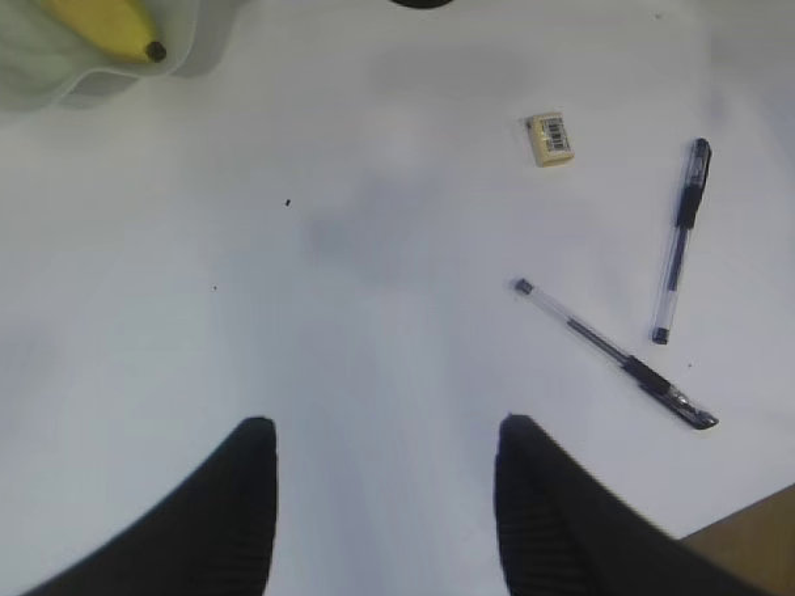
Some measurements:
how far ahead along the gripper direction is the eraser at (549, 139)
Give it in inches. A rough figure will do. 13 inches forward.
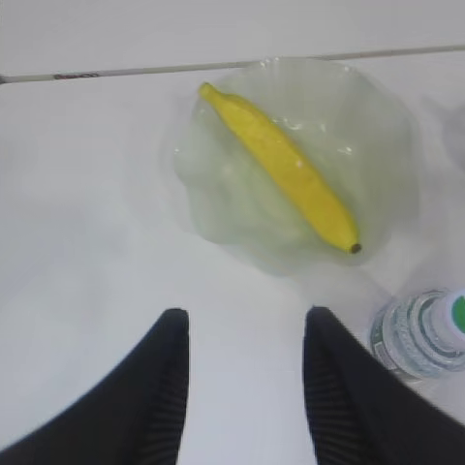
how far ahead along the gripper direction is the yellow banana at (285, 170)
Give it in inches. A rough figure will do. 13 inches forward.
